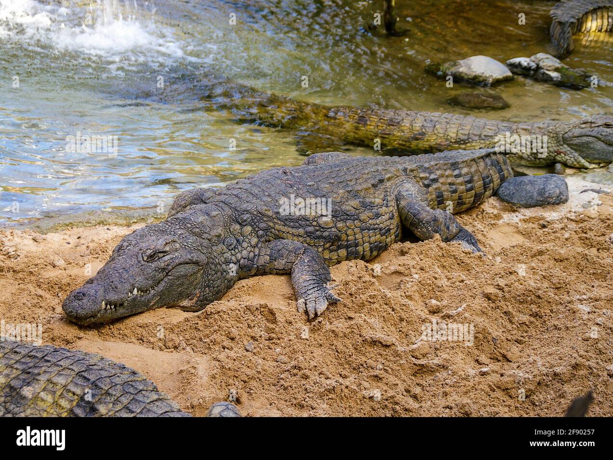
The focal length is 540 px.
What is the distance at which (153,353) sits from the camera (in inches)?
138

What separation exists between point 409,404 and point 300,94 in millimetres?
7324

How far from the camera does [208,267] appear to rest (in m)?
4.20

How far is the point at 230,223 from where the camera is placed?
4.47 m

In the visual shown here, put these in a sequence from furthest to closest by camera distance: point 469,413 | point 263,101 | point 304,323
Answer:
point 263,101, point 304,323, point 469,413

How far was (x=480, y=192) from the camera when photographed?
5874 mm

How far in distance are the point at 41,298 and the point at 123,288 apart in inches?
28.9

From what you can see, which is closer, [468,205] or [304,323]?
[304,323]

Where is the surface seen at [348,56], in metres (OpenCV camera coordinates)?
(0.87, -3.58, 11.19)

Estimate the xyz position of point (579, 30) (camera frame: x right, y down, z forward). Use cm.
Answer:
(596, -435, 1185)

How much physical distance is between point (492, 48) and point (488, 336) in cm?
949

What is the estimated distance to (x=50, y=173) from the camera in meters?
5.96

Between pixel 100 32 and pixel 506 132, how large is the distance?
27.7ft

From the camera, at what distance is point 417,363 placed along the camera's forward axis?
11.0 ft

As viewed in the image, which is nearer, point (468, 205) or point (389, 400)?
point (389, 400)

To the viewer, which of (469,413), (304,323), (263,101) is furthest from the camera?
(263,101)

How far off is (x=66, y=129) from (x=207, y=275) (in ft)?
13.4

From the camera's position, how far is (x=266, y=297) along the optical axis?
4265mm

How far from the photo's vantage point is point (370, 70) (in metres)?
10.7

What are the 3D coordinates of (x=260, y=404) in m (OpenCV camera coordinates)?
(-0.26, 1.00, 3.11)

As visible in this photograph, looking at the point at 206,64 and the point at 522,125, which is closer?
the point at 522,125

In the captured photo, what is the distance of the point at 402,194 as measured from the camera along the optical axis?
5263 mm

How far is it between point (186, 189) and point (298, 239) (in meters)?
1.84
